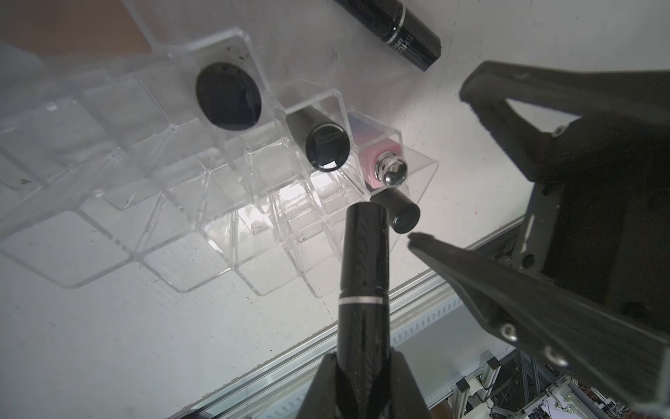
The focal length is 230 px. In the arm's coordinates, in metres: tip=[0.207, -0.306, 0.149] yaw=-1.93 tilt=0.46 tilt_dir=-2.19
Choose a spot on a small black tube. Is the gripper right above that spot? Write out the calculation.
Small black tube: at (364, 346)
Spot straight below the gripper: (285, 204)
Gap right in the image ≈ 0.001 m
Gap up in the image ≈ 0.015 m, after correcting for the viewing angle (in raw pixels, the point is below the landing spot)
Image right, in the arm's axes = (cos(yaw), sin(yaw)) = (cos(-1.93), sin(-1.93)) = (-0.352, -0.936)
Image up, in the arm's axes = (-sin(yaw), cos(yaw)) = (0.936, -0.352)
Move = gap right × image right + gap up × image up = 0.001 × (-0.352, -0.936) + 0.015 × (0.936, -0.352) = (0.014, -0.006) m
Target = tip + move = (0.207, -0.306) + (0.014, -0.006) = (0.221, -0.312) m
Distance to move = √(0.014² + (-0.006)²) = 0.015 m
Lined up (within 0.02 m)? 0.015 < 0.02, so yes
